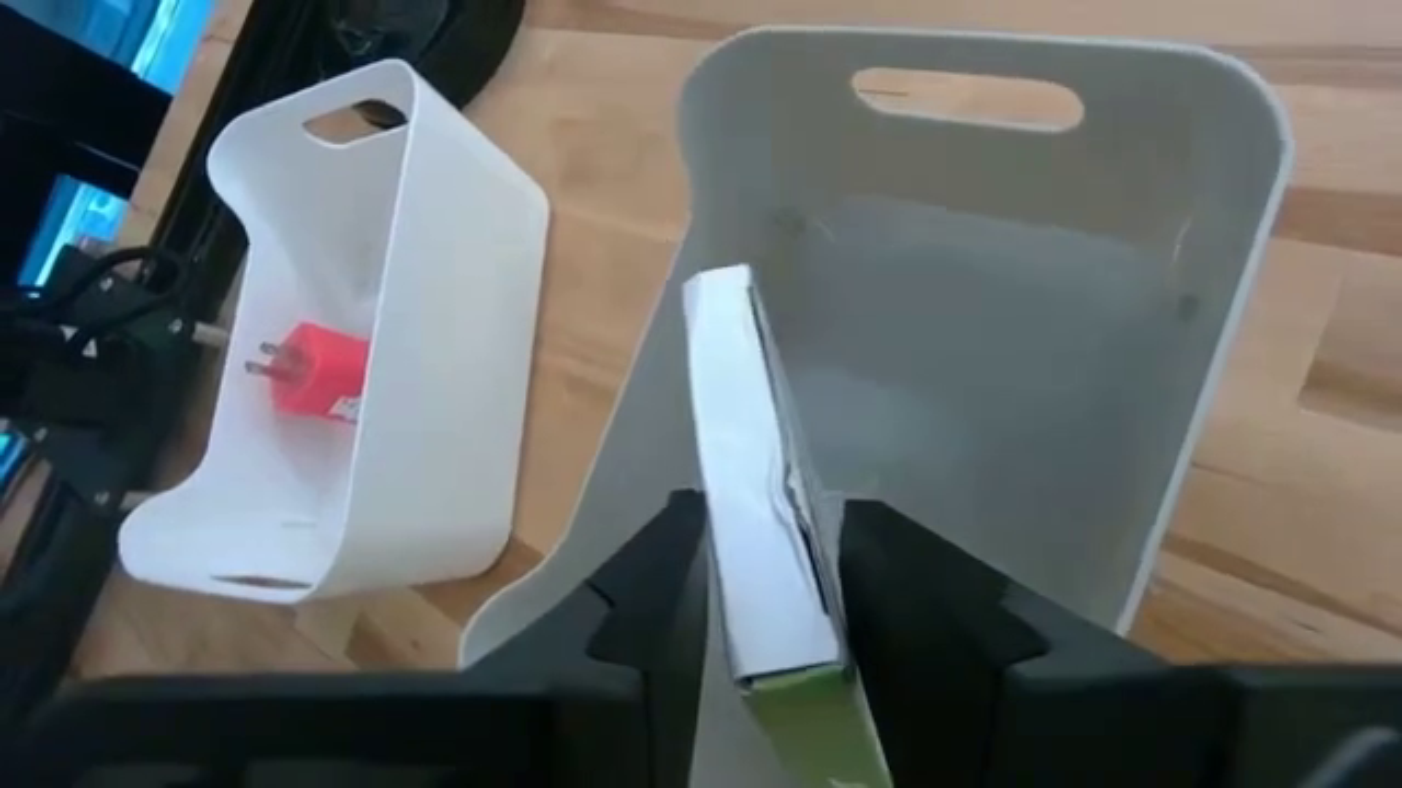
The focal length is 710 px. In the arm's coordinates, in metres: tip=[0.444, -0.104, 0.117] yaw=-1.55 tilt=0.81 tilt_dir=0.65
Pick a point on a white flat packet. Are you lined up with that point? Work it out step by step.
White flat packet: at (748, 473)
Where the gripper would land, going straight down: (780, 516)
Error right in the image ≈ 0.001 m
Error up in the image ≈ 0.004 m
Image right, in the arm's axes = (cos(yaw), sin(yaw)) = (cos(-1.55), sin(-1.55)) = (0.021, -1.000)
Image up, in the arm's axes = (-sin(yaw), cos(yaw)) = (1.000, 0.021)
Move = error right × image right + error up × image up = 0.001 × (0.021, -1.000) + 0.004 × (1.000, 0.021) = (0.004, -0.001) m
Goal = tip + move = (0.444, -0.104) + (0.004, -0.001) = (0.448, -0.105) m
Distance to move = √(0.004² + (-0.001)²) = 0.004 m
Lined up (within 0.02 m)? 0.004 < 0.02, so yes
